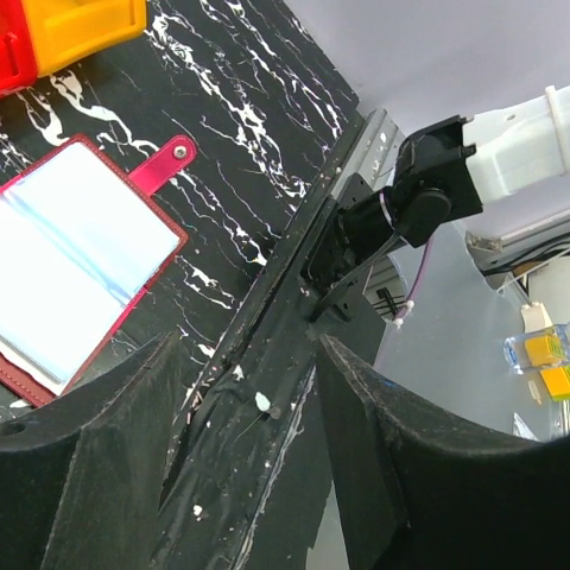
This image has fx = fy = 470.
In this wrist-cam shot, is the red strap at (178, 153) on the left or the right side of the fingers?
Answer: left
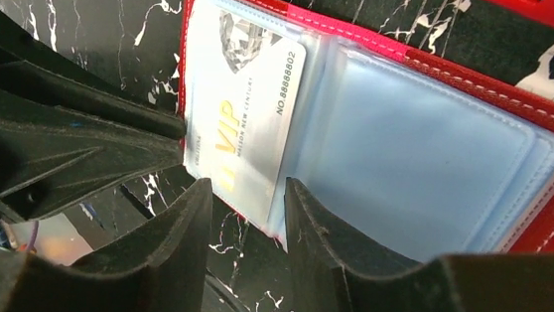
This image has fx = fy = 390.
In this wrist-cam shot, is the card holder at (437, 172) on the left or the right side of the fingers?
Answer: right
